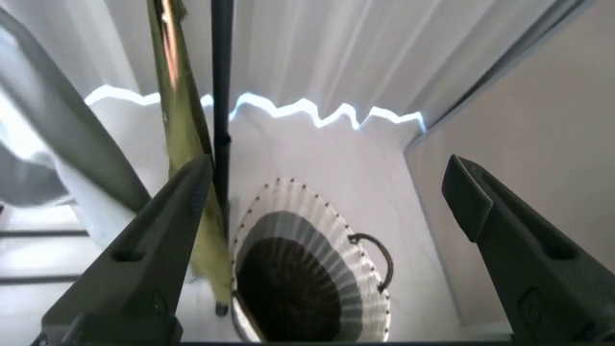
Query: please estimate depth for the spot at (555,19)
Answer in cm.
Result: Close to 104.2 centimetres.
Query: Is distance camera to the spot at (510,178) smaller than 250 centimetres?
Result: yes
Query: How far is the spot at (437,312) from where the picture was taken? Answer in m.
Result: The spot at (437,312) sits about 1.206 metres away.
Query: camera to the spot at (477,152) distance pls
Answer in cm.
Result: The depth is 116.8 centimetres.
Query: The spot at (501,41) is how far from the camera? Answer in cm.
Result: I'd say 120.6 centimetres.
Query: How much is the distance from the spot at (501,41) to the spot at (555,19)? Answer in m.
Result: I'd say 0.185 metres.
